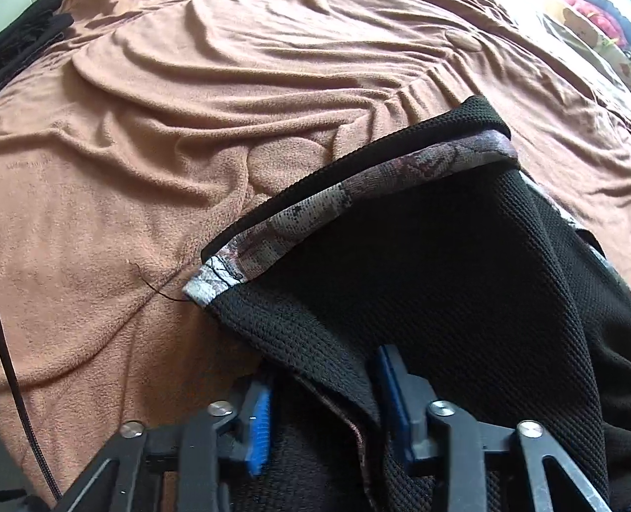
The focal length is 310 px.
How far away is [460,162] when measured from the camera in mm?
113

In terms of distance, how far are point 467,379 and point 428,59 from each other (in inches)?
12.81

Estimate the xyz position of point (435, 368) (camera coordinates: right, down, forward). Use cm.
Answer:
(4.7, 4.4, 11.3)

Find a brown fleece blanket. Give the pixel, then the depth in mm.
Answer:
(158, 113), 189 mm

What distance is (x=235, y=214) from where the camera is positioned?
0.156 meters

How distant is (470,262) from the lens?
119 mm

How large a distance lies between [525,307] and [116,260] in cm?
19.0

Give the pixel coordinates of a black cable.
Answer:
(0, 337)

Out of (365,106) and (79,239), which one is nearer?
(79,239)

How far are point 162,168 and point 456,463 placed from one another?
18.9 cm

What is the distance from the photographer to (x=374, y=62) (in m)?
0.261

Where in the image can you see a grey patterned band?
[333,198]

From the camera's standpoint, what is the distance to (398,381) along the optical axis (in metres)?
0.096

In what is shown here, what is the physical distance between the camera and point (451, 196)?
4.79 inches

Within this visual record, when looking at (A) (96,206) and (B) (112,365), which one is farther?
(A) (96,206)

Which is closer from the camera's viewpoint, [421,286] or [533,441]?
[533,441]

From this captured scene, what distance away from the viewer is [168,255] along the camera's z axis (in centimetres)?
14.1

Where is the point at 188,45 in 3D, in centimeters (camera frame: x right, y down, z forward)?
(-12.4, -20.7, 24.0)

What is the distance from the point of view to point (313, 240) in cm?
13.4
